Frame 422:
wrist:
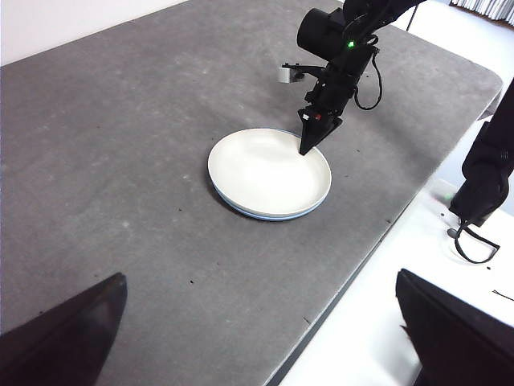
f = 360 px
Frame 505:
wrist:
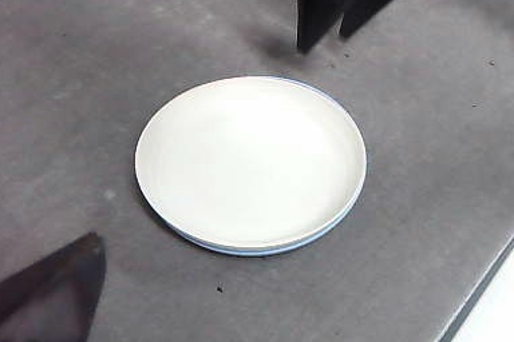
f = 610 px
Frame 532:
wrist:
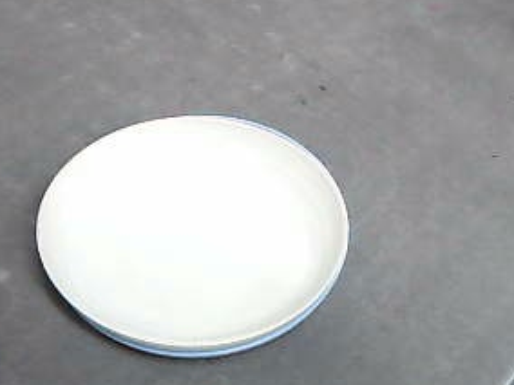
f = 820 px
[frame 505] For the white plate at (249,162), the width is 211mm.
